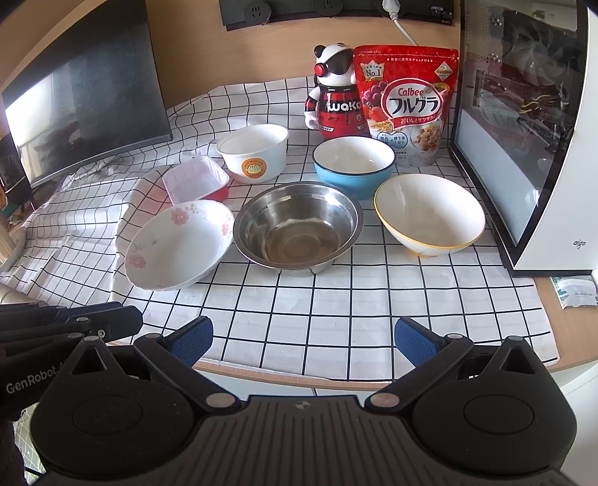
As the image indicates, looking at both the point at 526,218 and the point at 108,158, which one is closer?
the point at 526,218

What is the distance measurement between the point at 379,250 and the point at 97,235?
1.890 feet

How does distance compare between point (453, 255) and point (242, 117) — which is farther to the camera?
point (242, 117)

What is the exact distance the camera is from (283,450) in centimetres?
4.1

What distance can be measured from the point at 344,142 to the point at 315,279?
10.78 inches

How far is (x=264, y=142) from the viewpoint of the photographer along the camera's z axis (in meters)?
0.571

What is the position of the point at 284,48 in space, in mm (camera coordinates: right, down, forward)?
(-40, -446, 496)

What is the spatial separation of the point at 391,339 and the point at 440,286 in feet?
0.341

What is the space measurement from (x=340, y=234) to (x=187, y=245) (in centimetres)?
24.2

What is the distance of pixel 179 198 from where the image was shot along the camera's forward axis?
0.536 metres

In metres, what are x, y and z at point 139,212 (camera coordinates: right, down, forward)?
(-0.335, -0.077, 0.499)

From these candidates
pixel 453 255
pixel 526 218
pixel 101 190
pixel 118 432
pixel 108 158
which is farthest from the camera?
pixel 108 158

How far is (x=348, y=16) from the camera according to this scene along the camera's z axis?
426 mm

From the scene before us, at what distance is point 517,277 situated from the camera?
0.310 metres

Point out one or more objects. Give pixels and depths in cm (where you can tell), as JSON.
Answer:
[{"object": "dark monitor", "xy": [82, 97]}, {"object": "panda robot toy", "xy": [336, 94], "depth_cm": 46.2}, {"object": "orange label", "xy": [253, 168], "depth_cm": 49.5}, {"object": "red cereal bag", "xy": [409, 105], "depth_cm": 45.5}, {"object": "blue bowl", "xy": [353, 165], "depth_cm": 48.1}, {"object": "steel bowl", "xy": [299, 228], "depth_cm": 42.7}]

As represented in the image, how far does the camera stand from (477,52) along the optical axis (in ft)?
1.080

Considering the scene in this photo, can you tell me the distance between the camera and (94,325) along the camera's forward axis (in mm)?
120

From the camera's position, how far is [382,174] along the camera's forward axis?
0.397 m
